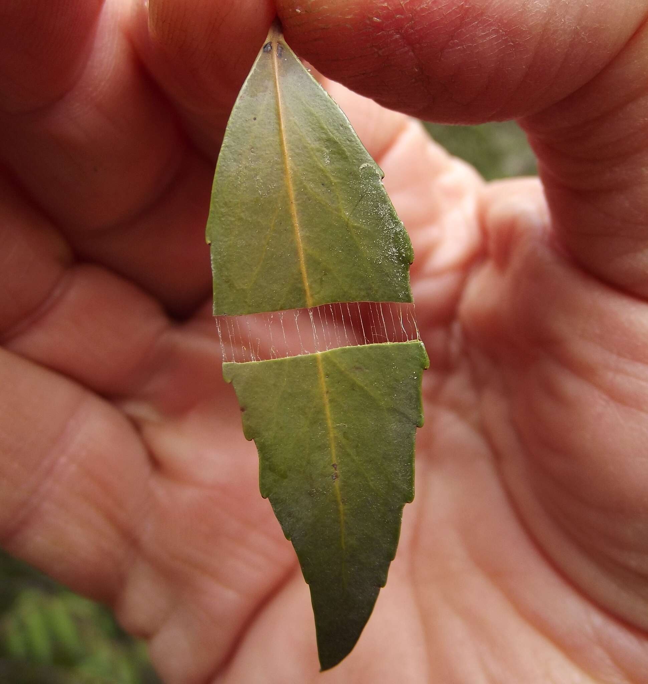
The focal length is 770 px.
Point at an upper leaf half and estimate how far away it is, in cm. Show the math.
Pixel: (299, 202)
Edges: (270, 31), (324, 302)
Apparent size = √((324 − 270)² + (302 − 31)²) = 276 px
True size ≈ 3.3 cm
Distance from the camera = focal length × true size / apparent size = 770 × 3.3 / 276 = 9.2 cm
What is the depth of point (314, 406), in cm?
9.3
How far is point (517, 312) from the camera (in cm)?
13.5
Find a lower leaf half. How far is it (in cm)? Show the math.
Pixel: (338, 469)
Edges: (332, 351), (343, 655)
Apparent size = √((343 − 332)² + (655 − 351)²) = 304 px
True size ≈ 3.7 cm
Distance from the camera = focal length × true size / apparent size = 770 × 3.7 / 304 = 9.4 cm
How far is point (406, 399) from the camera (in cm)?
9.3
